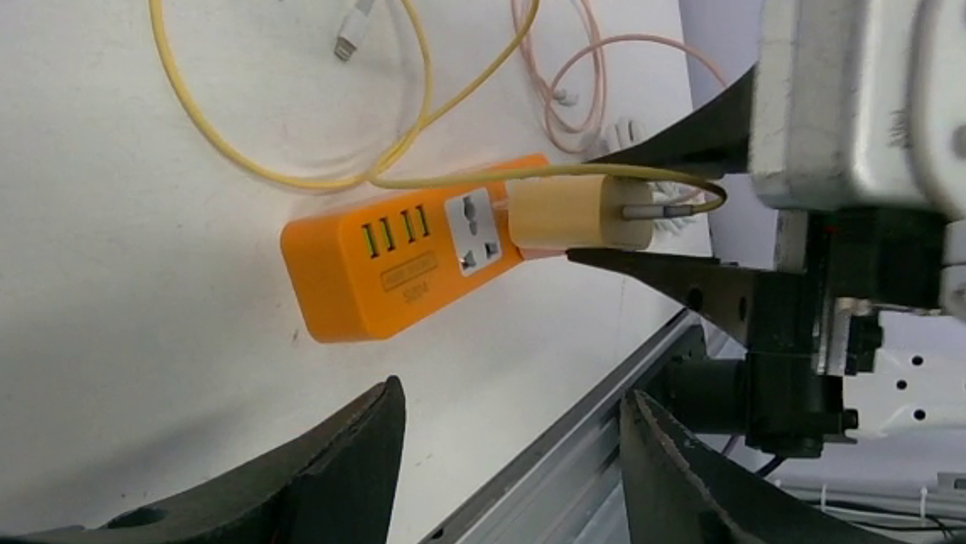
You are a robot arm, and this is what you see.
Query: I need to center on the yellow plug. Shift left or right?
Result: I'm going with right.
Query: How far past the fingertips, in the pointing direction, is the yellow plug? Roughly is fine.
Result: 4 in more.
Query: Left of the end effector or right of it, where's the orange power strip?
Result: Left, as far as I can tell.
